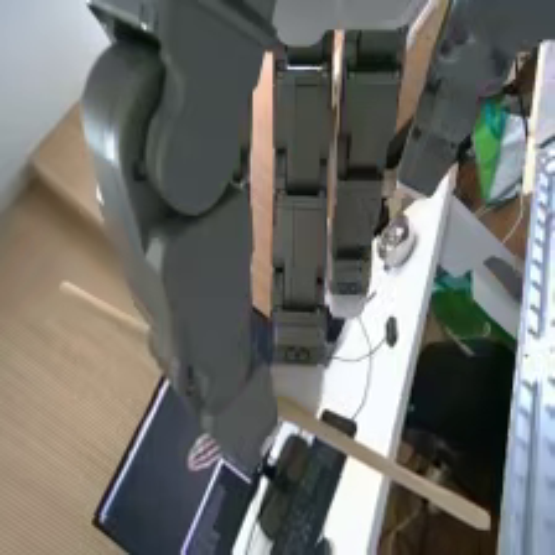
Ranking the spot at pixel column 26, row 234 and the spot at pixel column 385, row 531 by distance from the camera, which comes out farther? the spot at pixel column 26, row 234
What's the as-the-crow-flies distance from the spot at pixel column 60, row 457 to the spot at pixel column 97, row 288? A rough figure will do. 0.9 meters
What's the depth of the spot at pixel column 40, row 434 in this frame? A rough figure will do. 2.2 meters
